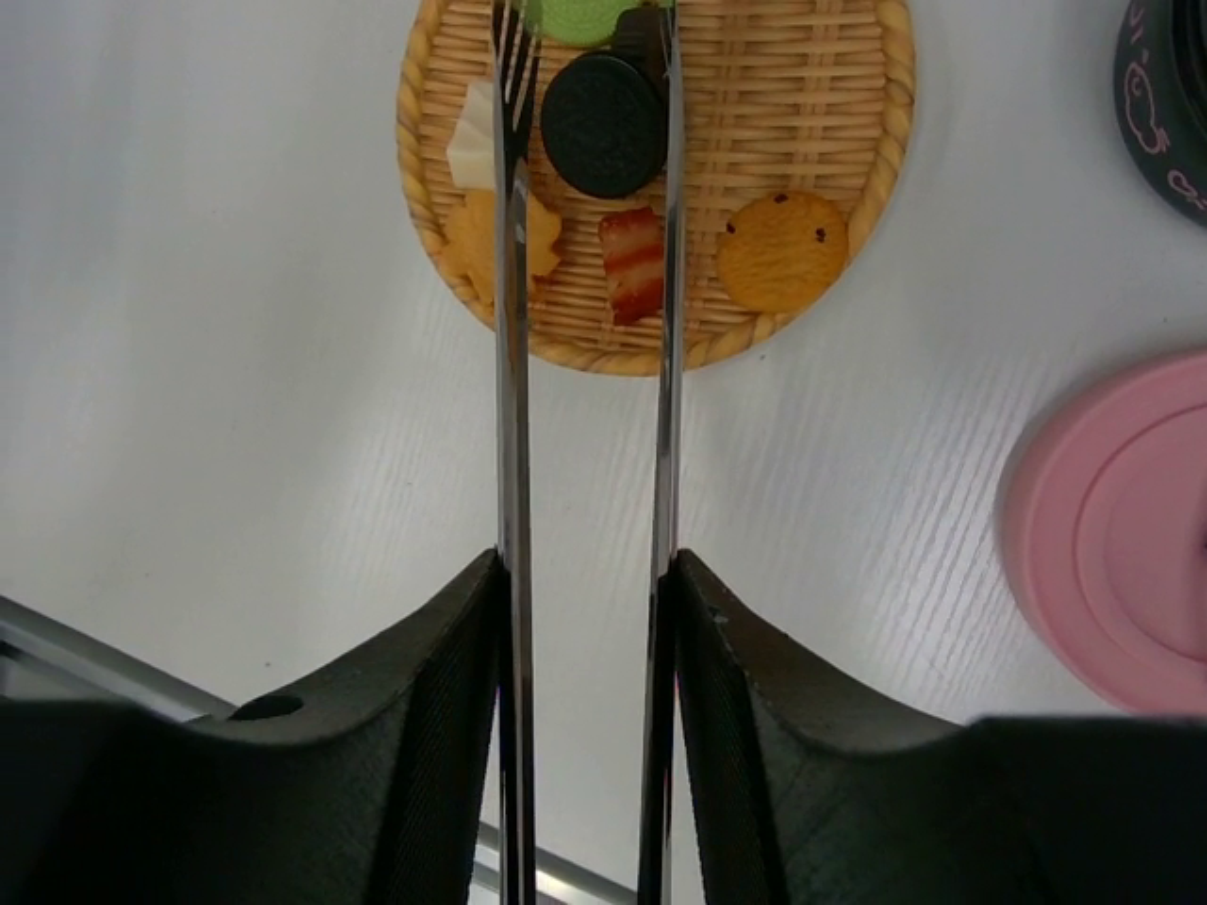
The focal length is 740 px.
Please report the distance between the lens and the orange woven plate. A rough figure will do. 24 centimetres
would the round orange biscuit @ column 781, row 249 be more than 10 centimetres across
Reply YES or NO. NO
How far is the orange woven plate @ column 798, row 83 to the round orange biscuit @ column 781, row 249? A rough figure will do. 6 centimetres
